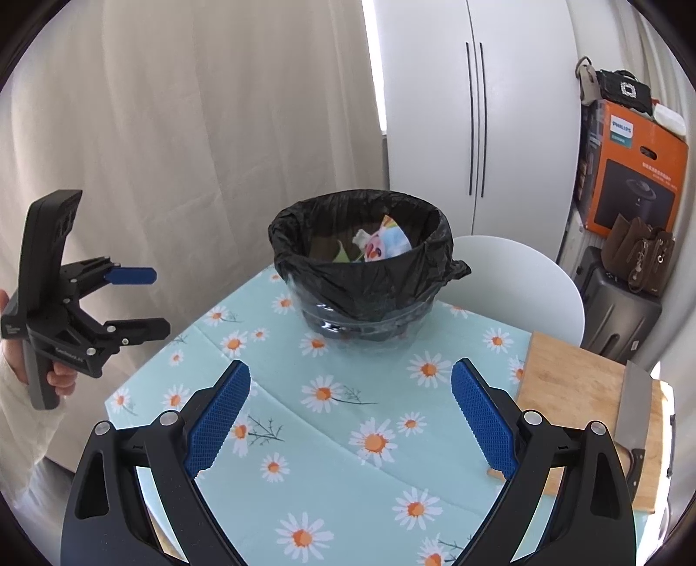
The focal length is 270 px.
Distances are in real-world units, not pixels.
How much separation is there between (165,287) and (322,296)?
1.810 feet

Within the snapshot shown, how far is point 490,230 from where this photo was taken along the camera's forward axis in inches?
48.21

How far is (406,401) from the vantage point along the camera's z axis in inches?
13.15

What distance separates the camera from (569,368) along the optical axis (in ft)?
0.960

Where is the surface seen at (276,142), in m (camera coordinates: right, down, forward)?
(-0.229, -0.480, 0.762)

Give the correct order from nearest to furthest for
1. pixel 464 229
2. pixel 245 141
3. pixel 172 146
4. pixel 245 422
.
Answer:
pixel 245 422, pixel 172 146, pixel 245 141, pixel 464 229

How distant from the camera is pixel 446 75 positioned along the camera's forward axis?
876mm

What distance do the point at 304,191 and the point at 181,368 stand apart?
0.747 meters

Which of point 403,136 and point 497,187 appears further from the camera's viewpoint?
point 403,136

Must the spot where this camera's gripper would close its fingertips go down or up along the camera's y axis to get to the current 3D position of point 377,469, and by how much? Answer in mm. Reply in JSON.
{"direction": "down", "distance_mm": 177}

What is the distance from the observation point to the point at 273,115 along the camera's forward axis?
706 millimetres

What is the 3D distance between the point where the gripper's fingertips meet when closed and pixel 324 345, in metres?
0.310

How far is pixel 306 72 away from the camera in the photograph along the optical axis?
0.722 metres

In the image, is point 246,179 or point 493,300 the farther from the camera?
point 246,179

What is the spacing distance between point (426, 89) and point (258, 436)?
56.15 inches

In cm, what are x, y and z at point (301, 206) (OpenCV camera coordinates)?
(-7.5, -13.6, 41.9)

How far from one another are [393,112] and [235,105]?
881 mm

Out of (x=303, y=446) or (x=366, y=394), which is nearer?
(x=303, y=446)

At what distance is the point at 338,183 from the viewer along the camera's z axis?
42.25 inches

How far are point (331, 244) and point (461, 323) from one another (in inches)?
10.68

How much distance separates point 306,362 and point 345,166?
0.919 meters

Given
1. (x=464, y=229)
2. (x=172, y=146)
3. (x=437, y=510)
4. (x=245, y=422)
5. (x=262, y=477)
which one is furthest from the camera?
(x=464, y=229)

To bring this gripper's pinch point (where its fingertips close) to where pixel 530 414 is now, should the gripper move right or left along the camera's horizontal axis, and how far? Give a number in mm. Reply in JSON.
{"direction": "right", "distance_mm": 58}

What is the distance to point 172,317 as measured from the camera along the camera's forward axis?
0.646 metres

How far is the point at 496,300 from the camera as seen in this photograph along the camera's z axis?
1.676 feet

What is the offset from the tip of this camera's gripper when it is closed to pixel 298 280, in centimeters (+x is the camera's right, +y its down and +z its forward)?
(-5.9, -4.7, 19.1)

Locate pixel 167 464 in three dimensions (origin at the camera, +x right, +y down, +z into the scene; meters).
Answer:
(-0.048, 0.047, 0.047)
